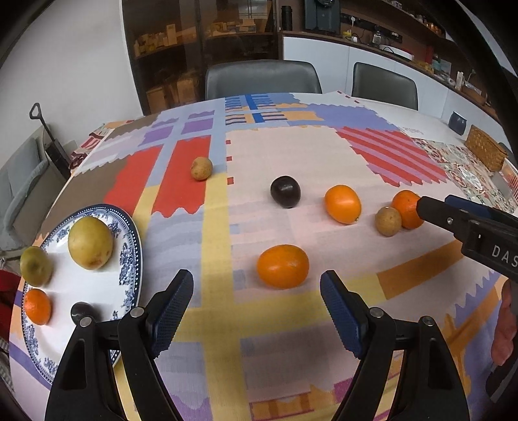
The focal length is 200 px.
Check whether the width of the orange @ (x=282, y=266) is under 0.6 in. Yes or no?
no

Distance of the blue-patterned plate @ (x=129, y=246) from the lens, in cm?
15.1 cm or so.

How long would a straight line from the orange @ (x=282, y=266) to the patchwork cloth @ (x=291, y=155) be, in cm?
Around 17.4 cm, point to point.

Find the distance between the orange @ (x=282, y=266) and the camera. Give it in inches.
Roughly 4.8 in from the viewpoint.

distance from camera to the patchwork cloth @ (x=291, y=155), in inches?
Maybe 9.9 in.

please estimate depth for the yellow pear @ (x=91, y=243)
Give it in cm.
The camera is 12.4 cm from the yellow pear @ (x=91, y=243).

